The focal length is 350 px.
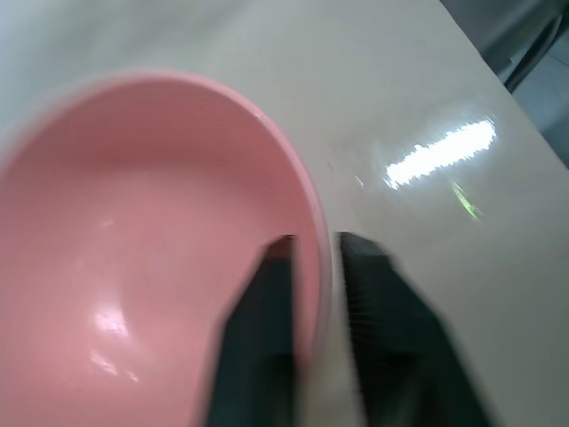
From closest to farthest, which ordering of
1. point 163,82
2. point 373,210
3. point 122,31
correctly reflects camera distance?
point 163,82 < point 373,210 < point 122,31

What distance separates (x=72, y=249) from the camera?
0.15 metres

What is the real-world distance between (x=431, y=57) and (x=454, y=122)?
32mm

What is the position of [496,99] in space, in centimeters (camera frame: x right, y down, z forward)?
(8.5, -4.7, 14.0)

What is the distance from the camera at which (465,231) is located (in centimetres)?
13.2

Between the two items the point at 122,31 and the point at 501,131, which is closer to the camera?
the point at 501,131

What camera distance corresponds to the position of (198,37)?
0.615ft

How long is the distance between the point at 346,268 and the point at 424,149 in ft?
0.27

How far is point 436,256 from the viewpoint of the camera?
0.434 ft

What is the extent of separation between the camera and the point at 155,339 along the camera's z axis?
14.3cm

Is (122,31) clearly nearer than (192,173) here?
No

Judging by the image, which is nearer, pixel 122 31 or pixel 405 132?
pixel 405 132

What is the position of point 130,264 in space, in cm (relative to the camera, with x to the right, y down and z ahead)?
(-6.7, 2.1, 15.1)

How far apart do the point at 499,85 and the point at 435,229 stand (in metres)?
0.07

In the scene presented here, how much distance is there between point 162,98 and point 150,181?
0.144ft

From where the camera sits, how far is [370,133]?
0.492ft

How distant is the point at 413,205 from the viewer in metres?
0.14

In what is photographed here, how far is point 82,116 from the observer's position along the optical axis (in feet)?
0.41

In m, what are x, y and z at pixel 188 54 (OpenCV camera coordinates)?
(-0.052, -0.087, 0.187)

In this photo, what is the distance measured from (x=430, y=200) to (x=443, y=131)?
30mm

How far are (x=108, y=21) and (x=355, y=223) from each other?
0.19 m

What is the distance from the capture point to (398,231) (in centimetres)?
13.8

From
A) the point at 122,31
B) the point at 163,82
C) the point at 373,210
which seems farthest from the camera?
the point at 122,31
